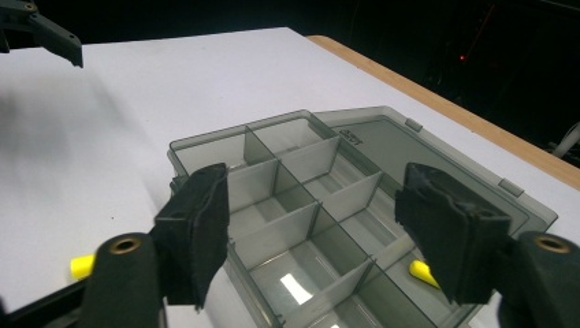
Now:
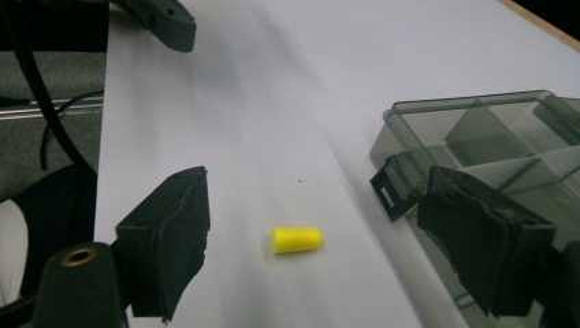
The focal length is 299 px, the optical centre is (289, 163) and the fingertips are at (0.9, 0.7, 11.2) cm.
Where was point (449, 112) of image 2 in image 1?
[228, 140]
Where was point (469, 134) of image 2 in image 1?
[260, 152]
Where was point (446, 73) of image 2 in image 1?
[259, 107]
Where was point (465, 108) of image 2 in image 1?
[242, 134]
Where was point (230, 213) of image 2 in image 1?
[41, 256]
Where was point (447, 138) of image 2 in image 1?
[245, 158]
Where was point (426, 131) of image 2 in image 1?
[206, 159]
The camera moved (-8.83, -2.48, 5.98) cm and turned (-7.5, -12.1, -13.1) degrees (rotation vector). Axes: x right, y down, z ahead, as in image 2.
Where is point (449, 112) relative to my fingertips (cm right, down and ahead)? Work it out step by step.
Same point in image 1: (228, 140)
Lens distortion: small
With the camera's turn undone = (228, 140) rotated by (7.5, 12.1, 13.1) degrees = (302, 95)
Parallax in x = 302 - 449 = -147 px
Pixels from centre = 302 - 289 = 13 px
Depth = (focal length * move right - pixels from centre * move ahead) / parallax = (299 * (-8.83) - 13 * 5.98) / (-147) = (-2640.17 - 77.74) / (-147) = -2717.91 / (-147) = 18.5 cm
Right of the camera = (x - centre x) * depth / focal length = (449 - 289) * 18.5 / 299 = 9.9 cm
Down from the camera = (y - centre y) * depth / focal length = (112 - 163) * 18.5 / 299 = -3.2 cm
Offset = (right, down, depth) - fingertips = (9.9, -3.2, 18.5) - (0.9, 0.7, 11.2) = (9.0, -3.9, 7.3) cm
Between the fingers? no
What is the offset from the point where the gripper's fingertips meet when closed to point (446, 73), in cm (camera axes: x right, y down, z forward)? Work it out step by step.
Same point in image 1: (259, 107)
Lens distortion: small
With the camera's turn undone = (259, 107) rotated by (7.5, 12.1, 13.1) degrees = (341, 67)
Parallax in x = 341 - 446 = -105 px
Pixels from centre = 341 - 289 = 52 px
Depth = (focal length * move right - pixels from centre * move ahead) / parallax = (299 * (-8.83) - 52 * 5.98) / (-105) = (-2640.17 - 310.96) / (-105) = -2951.13 / (-105) = 28.1 cm
Right of the camera ~ 14.9 cm
Down from the camera ~ -8.6 cm
Offset = (right, down, depth) - fingertips = (14.9, -8.6, 28.1) - (0.9, 0.7, 11.2) = (14.0, -9.3, 16.9) cm
Between the fingers? no
